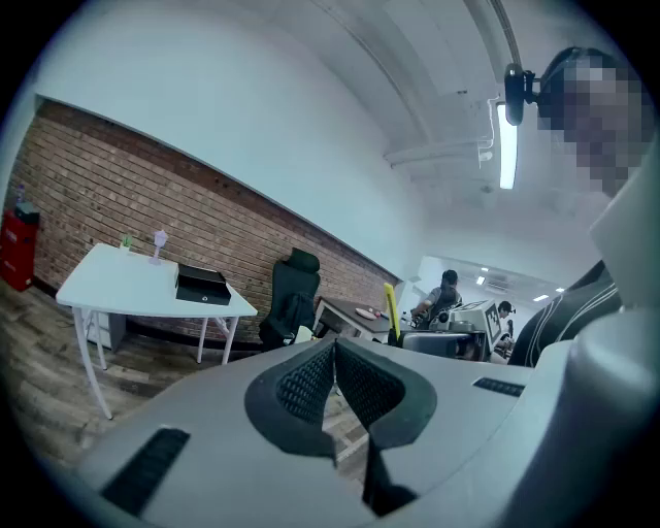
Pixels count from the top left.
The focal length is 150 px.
The camera is separated from the box located at 203,285 by 2.1 feet.
Between the surface at 421,257 and the surface at 259,193, the one lying at greater depth is the surface at 421,257.
Of the surface at 373,268 and the surface at 201,182, nearest the camera position is the surface at 201,182.
The camera is separated from the surface at 390,279 by 9.4 feet.
Comparing the surface at 204,326 and the surface at 465,193, the smaller distance from the camera belongs to the surface at 204,326.
